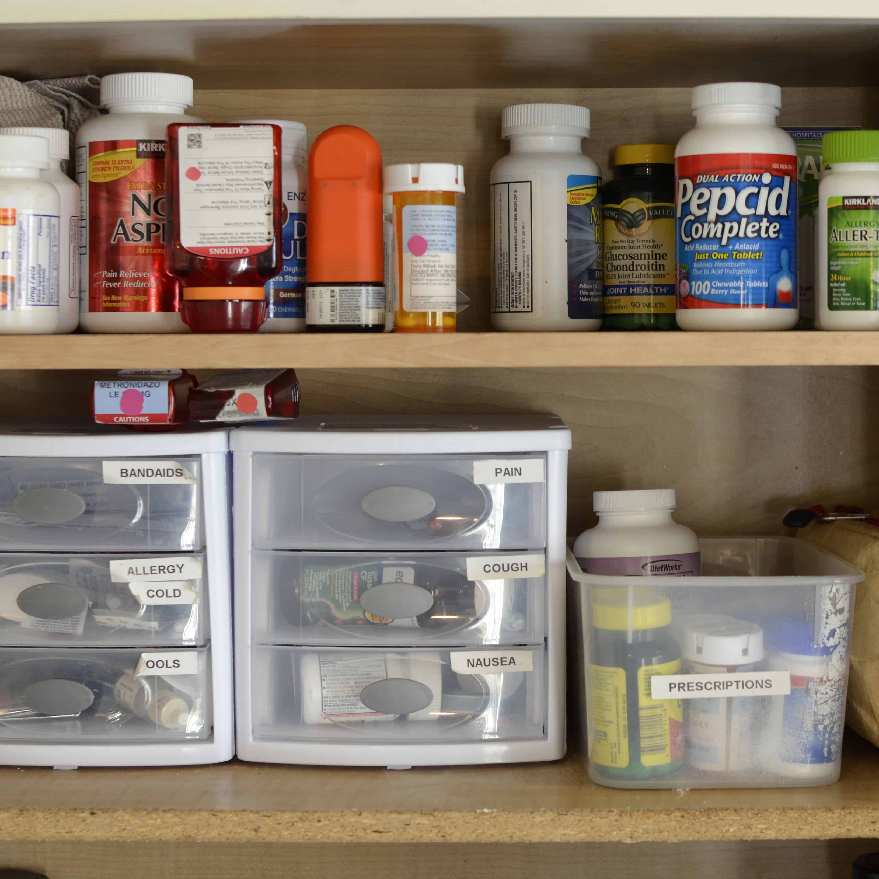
1. What is the length of the white supplement bottle seen at (127, 206) at its widest or tallest, whichever is longer?
A) 26.5 cm B) 13.9 cm C) 7.3 cm
B
2. Tell me how far into the scene the white supplement bottle seen at (127, 206) sits, measured from the camera.
A) 79.2 cm B) 39.1 cm
A
3. What's the depth of the clear plastic storage bin seen at (48, 502) in this frame?
A) 156.8 cm B) 305.0 cm C) 80.6 cm D) 41.4 cm
C
